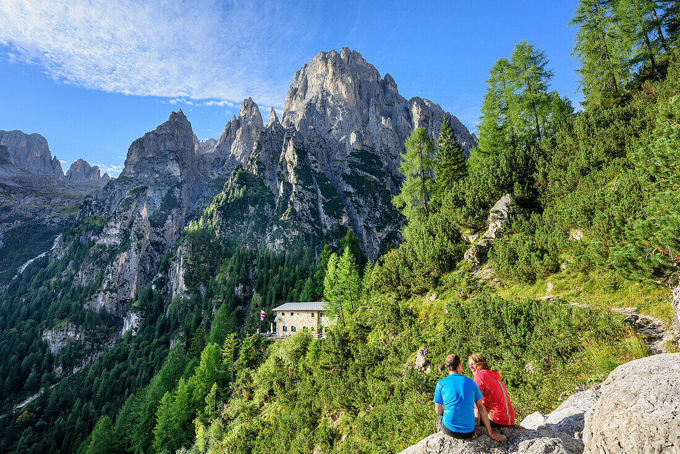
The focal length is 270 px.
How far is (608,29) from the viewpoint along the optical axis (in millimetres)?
23422

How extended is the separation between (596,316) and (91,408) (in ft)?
362

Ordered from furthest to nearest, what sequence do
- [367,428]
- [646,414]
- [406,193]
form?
[406,193], [367,428], [646,414]

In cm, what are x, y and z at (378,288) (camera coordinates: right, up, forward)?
(346, -551, 2436)

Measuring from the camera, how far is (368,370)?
60.7ft

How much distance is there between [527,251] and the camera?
15.1 m

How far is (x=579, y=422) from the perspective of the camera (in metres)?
5.54

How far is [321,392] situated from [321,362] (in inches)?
108

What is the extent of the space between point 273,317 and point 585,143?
7274 centimetres

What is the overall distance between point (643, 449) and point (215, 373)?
56.1 metres

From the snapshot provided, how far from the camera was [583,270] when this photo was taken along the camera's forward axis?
494 inches

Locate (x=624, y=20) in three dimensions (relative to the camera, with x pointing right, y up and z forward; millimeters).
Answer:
(23184, 16841, 22156)

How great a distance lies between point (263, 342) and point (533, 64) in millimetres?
53114

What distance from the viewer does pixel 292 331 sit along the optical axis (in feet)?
166

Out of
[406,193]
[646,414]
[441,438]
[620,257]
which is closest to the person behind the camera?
[646,414]

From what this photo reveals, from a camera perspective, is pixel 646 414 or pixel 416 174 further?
pixel 416 174

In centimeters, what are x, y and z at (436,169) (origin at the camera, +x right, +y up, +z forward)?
(1007, 595, 2833)

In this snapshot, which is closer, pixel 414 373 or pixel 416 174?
pixel 414 373

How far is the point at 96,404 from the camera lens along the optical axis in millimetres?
77125

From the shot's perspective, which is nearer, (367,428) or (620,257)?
(620,257)

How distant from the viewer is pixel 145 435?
151 feet

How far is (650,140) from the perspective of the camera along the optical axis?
14.2m

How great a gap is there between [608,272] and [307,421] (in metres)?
20.5
